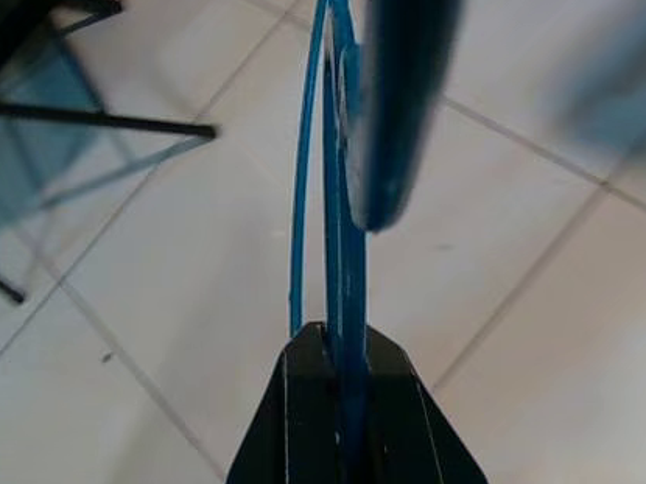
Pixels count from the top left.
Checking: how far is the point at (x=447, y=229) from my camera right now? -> 33.2 inches
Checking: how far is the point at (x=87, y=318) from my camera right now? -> 40.0 inches
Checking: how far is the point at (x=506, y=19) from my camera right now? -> 36.3 inches
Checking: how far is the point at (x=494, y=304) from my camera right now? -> 31.1 inches
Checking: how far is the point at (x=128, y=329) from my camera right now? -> 38.5 inches
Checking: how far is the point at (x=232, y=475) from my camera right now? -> 2.9 inches
